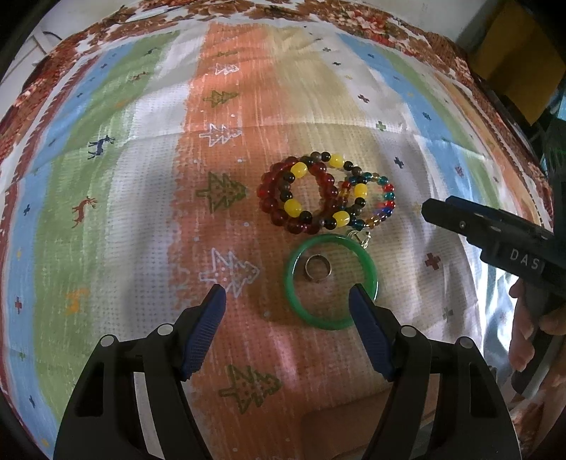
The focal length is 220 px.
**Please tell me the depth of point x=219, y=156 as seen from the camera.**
roughly 18.2 cm

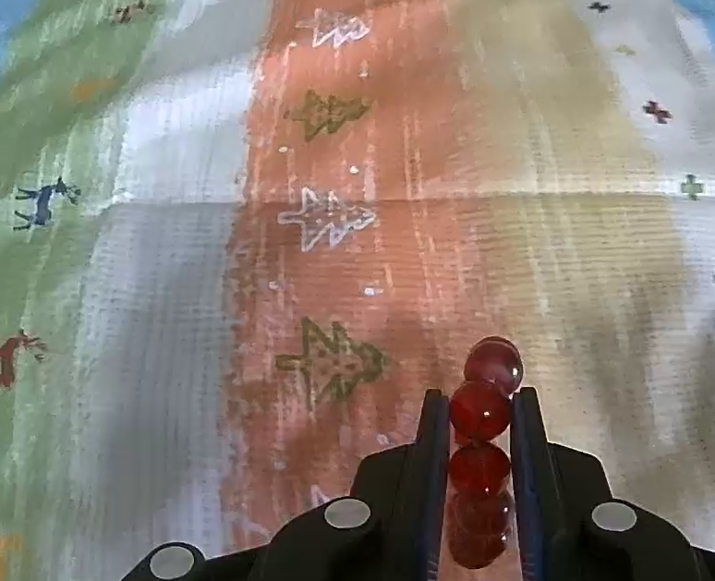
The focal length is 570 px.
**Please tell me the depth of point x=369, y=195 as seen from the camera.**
roughly 26.1 cm

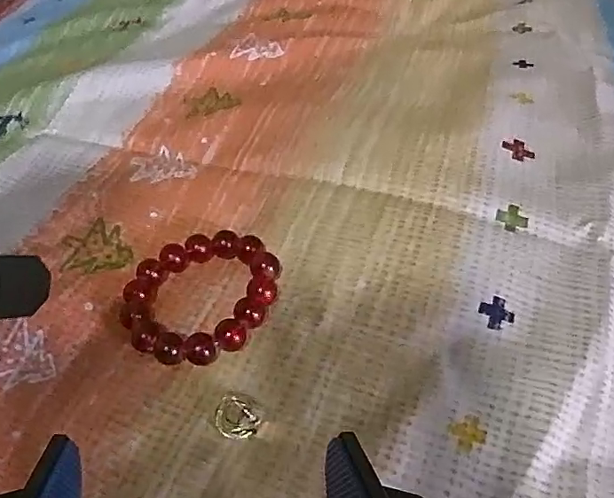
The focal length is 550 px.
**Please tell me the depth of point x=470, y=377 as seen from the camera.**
roughly 20.8 cm

